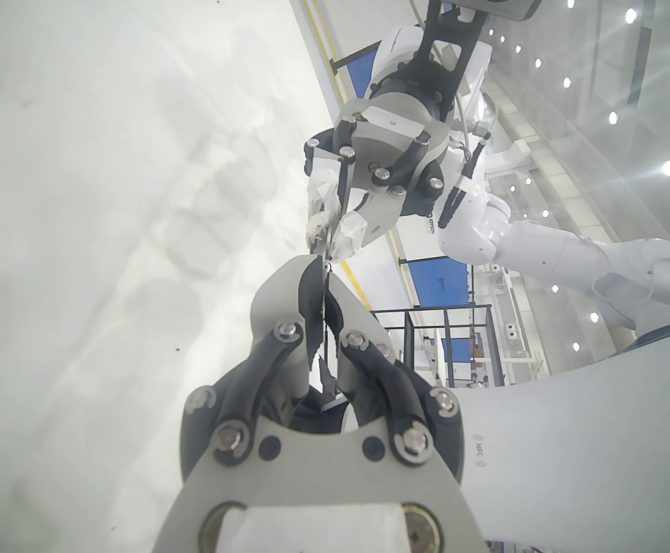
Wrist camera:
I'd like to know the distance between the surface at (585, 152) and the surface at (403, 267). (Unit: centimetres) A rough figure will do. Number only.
338
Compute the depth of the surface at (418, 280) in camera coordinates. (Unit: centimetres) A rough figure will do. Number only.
468
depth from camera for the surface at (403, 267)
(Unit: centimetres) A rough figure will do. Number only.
455
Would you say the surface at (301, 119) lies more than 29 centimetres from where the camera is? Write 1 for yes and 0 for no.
1
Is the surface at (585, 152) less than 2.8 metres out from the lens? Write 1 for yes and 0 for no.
0
